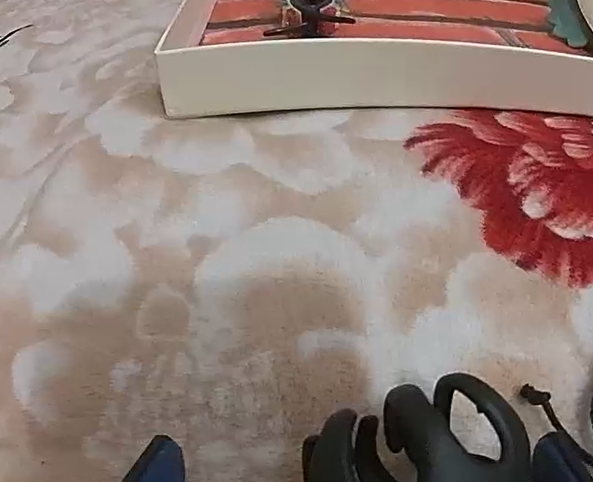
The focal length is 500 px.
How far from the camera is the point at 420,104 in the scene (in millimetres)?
228

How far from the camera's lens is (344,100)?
0.226m

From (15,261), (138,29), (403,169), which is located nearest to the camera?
(15,261)

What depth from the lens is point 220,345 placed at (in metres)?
0.141

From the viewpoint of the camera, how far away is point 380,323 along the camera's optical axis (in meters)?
0.143

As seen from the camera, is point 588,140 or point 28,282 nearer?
point 28,282

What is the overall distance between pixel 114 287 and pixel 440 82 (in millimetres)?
164

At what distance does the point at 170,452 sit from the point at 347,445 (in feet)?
0.130

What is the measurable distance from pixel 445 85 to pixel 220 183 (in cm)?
11.2

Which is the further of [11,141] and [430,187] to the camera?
[11,141]

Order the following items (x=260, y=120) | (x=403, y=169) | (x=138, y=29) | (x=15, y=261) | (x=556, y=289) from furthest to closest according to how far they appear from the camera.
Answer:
(x=138, y=29) > (x=260, y=120) > (x=403, y=169) > (x=15, y=261) > (x=556, y=289)

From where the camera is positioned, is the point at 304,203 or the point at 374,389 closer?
the point at 374,389

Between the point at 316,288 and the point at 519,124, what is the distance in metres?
0.137

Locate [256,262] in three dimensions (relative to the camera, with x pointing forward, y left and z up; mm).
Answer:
(163, 13, -7)

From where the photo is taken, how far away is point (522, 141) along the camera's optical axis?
0.674ft

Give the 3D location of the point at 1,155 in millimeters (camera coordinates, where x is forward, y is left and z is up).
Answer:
(231, 155, 49)

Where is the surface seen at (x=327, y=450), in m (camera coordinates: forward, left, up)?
(0.088, -0.005, -0.039)

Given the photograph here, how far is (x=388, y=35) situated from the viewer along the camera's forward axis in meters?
0.301

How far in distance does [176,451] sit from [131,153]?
0.143m

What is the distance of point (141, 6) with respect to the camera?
1.296ft

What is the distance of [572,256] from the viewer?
0.159 metres

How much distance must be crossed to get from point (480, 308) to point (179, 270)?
9.6 cm

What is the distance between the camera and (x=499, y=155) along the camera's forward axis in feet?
0.650
